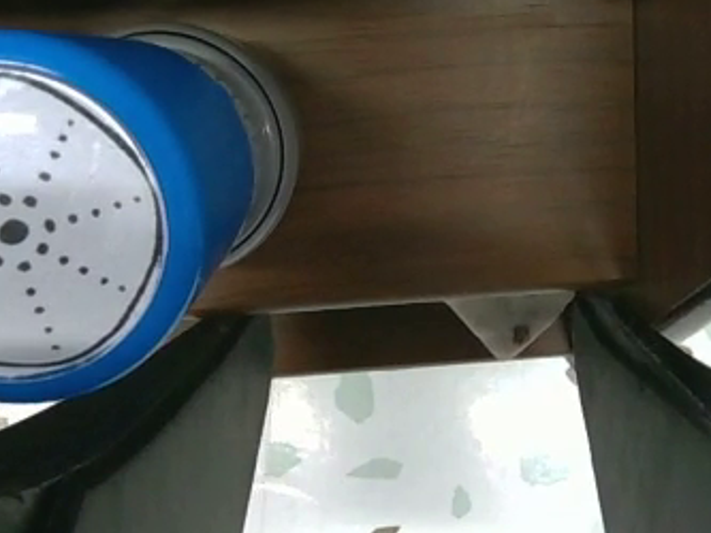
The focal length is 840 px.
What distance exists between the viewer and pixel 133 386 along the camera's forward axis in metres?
0.104

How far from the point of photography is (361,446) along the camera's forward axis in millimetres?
221

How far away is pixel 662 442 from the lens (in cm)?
9.5

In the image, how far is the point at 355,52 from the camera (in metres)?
0.118

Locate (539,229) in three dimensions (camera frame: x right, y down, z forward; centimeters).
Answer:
(2.7, -0.6, 12.3)

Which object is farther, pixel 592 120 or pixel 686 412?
pixel 592 120

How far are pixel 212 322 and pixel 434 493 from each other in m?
0.116

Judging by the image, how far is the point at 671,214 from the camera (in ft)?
0.351

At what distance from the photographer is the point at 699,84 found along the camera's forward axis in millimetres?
94

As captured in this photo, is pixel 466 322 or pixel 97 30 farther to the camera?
pixel 466 322

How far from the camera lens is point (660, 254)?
112mm

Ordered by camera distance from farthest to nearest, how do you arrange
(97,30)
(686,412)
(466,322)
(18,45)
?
(466,322) > (97,30) > (686,412) > (18,45)

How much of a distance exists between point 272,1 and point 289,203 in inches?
1.12

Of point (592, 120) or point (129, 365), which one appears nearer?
point (129, 365)

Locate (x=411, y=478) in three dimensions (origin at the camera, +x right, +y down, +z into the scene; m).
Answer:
(0.015, 0.055, 0.223)

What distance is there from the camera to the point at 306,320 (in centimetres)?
16.4

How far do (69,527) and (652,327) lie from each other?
82 millimetres

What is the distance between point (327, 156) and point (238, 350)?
3.2 cm

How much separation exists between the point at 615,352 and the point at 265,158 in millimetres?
57

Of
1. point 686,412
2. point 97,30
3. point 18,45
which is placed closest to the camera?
point 18,45

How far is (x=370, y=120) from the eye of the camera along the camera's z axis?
120 millimetres

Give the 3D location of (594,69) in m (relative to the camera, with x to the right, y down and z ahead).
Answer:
(0.035, -0.029, 0.118)
